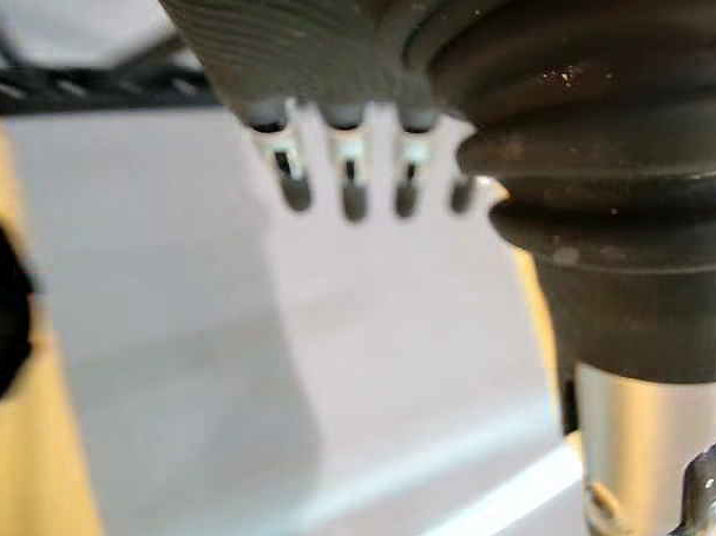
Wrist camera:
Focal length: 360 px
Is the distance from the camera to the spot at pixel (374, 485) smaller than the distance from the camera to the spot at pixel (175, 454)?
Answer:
no
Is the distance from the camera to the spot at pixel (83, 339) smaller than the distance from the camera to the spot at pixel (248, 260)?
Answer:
yes
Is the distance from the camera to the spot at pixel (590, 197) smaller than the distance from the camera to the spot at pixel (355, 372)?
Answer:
yes
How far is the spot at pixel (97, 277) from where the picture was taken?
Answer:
about 56.1 centimeters
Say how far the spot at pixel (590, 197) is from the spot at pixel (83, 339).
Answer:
about 66.7 centimeters
